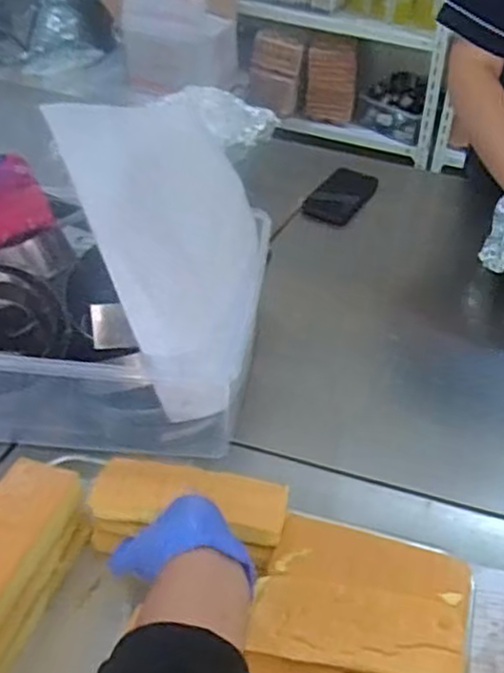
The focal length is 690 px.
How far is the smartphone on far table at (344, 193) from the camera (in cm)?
107.5
